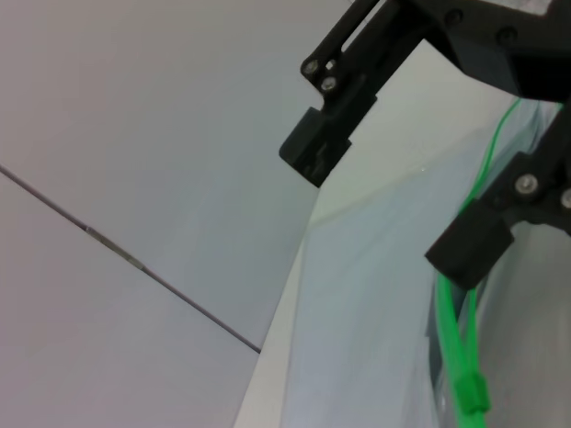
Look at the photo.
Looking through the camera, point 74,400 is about 33.9 centimetres away.
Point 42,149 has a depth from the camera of 34.8 centimetres.
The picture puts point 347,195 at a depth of 51.1 centimetres.
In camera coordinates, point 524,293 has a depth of 31.5 centimetres.
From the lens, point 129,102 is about 39.8 centimetres away.
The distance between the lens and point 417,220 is 41.8 centimetres.
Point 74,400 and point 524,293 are 27.0 centimetres apart.
